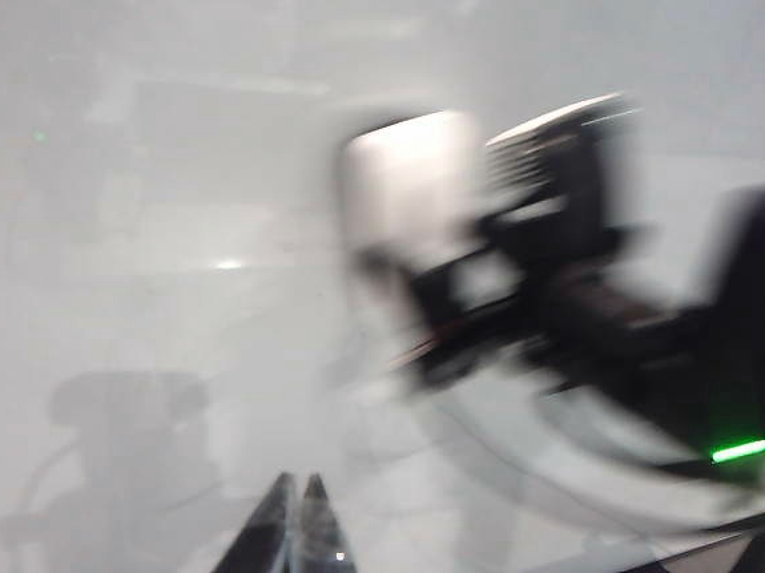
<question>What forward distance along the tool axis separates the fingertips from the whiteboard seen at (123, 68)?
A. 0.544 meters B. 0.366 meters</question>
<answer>B</answer>
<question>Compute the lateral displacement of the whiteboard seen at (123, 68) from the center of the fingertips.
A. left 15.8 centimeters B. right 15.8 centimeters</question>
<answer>A</answer>
